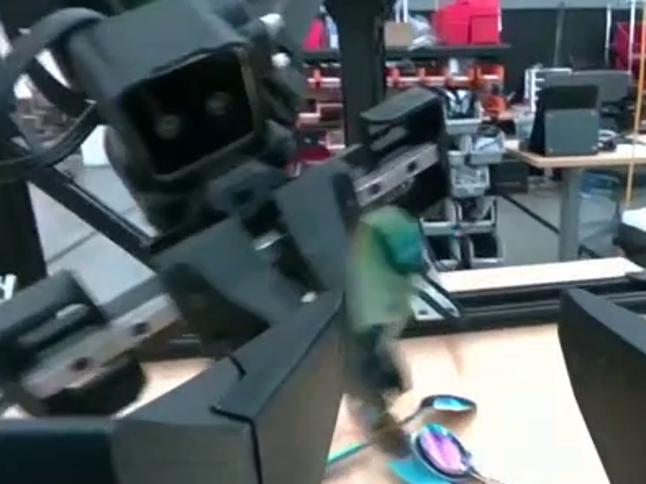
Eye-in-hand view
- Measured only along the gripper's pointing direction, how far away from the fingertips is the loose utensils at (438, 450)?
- 8.3 in
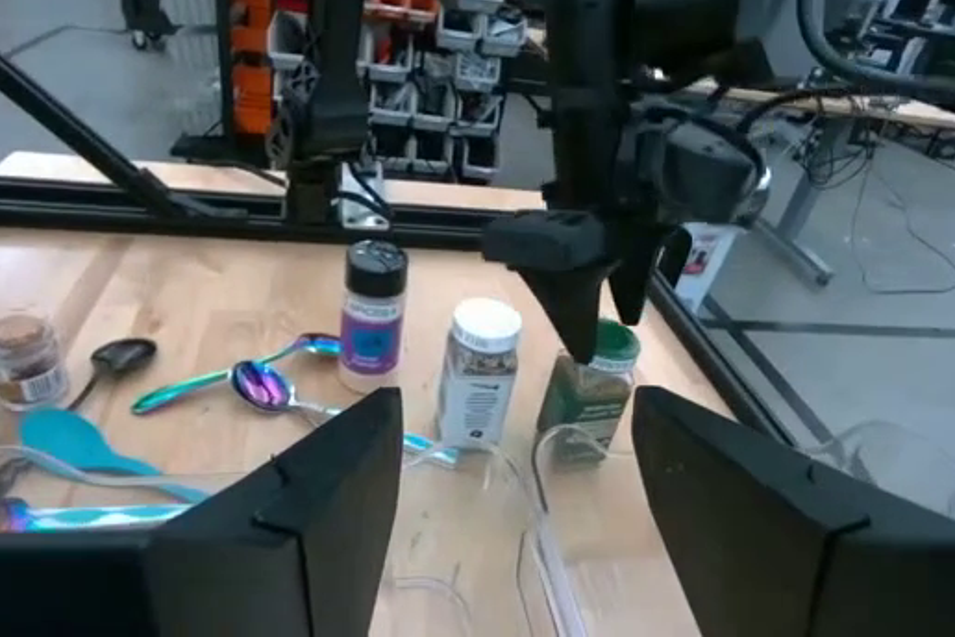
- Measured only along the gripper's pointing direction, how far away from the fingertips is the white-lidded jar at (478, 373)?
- 9.9 in
